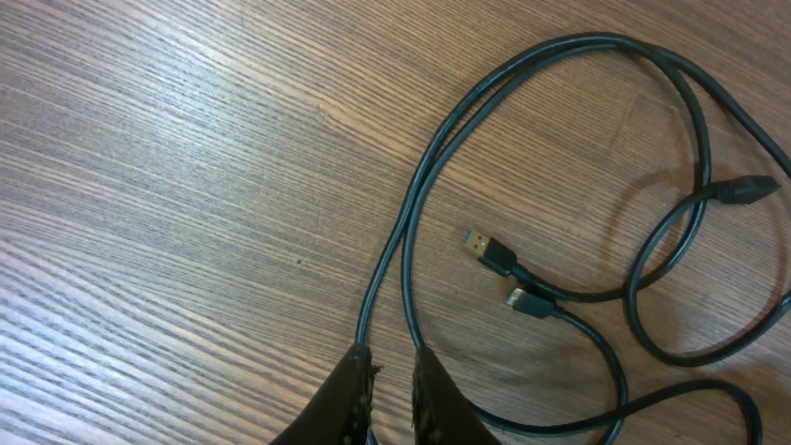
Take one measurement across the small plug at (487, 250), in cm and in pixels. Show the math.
Physical size: about 3.2 cm
Edge pixels: (466, 236), (513, 267)
Apparent size = sqrt((513 - 466)^2 + (267 - 236)^2) = 56 px
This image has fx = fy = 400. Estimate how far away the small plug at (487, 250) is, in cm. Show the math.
Depth = focal length * physical size / apparent size = 400 * 3.2 / 56 = 22.9 cm
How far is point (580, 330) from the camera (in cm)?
24.5
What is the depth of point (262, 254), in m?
0.22
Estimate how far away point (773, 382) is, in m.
0.27
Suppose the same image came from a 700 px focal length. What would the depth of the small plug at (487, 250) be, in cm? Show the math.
Depth = focal length * physical size / apparent size = 700 * 3.2 / 56 = 40.0 cm
